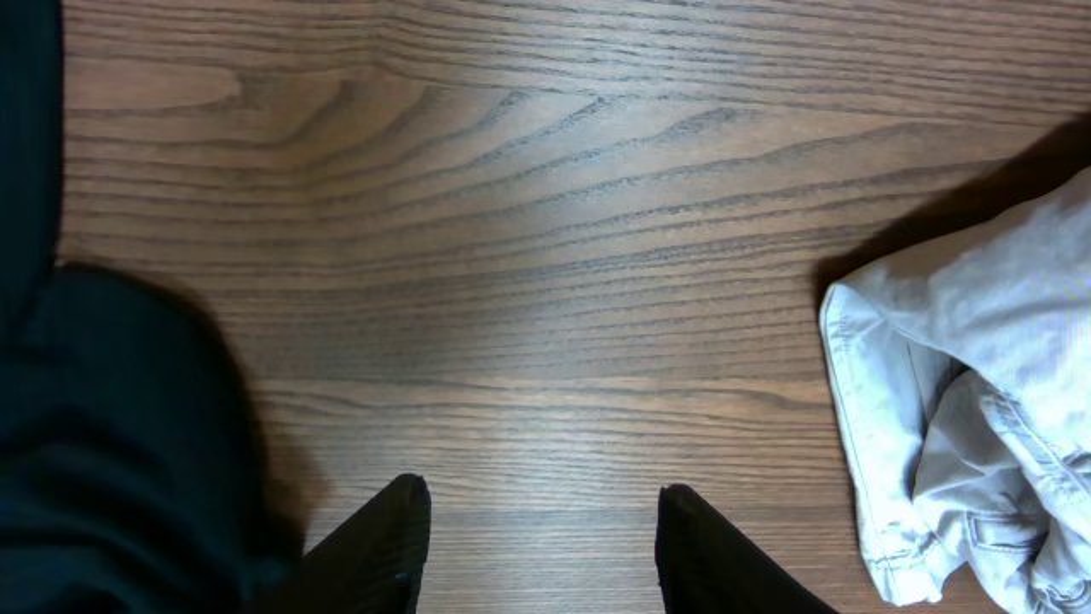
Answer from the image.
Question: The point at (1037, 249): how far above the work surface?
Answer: It's 43 millimetres up.

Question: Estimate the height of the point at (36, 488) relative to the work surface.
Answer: It's 24 millimetres up.

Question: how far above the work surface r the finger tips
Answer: The tips are 145 millimetres up.

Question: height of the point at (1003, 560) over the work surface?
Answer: Its height is 21 millimetres.

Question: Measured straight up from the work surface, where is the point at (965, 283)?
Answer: Its height is 39 millimetres.

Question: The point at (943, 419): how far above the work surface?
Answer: Its height is 15 millimetres.

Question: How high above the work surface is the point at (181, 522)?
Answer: It's 23 millimetres up.

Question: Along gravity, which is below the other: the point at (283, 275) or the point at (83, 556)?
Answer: The point at (283, 275) is lower.

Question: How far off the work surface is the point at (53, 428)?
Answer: Its height is 15 millimetres.

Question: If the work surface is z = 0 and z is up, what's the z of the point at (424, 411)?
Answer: It's 0 millimetres up.

